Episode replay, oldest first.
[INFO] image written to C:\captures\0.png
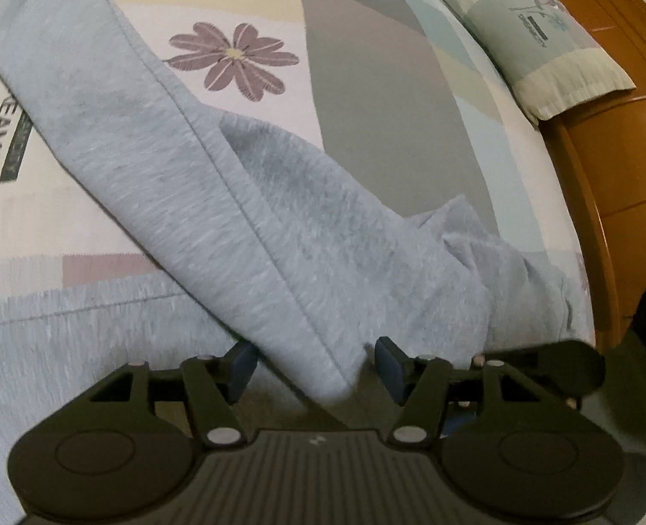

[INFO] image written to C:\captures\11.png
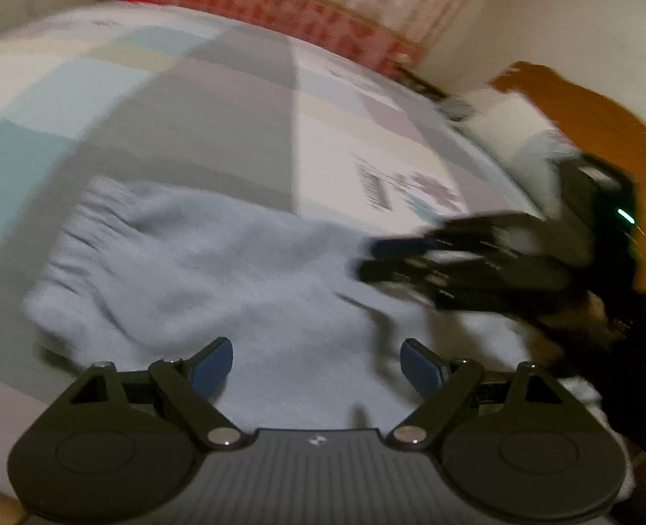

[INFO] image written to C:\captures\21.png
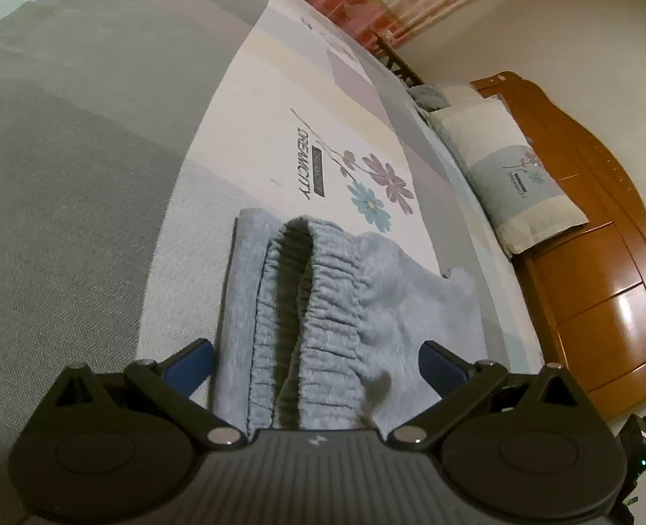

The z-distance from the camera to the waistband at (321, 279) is 0.145 m.
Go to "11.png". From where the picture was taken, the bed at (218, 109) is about 0.362 m away.
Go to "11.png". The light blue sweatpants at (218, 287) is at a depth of 0.192 m.
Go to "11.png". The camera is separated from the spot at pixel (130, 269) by 0.153 m.
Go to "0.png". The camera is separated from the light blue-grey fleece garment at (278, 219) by 0.163 m.
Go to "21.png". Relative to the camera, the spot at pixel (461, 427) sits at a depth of 0.061 m.
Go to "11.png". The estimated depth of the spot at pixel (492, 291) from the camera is 0.159 m.
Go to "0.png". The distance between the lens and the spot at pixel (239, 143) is 0.170 m.
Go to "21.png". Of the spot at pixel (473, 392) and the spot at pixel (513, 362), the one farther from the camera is the spot at pixel (513, 362).
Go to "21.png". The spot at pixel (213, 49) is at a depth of 0.266 m.
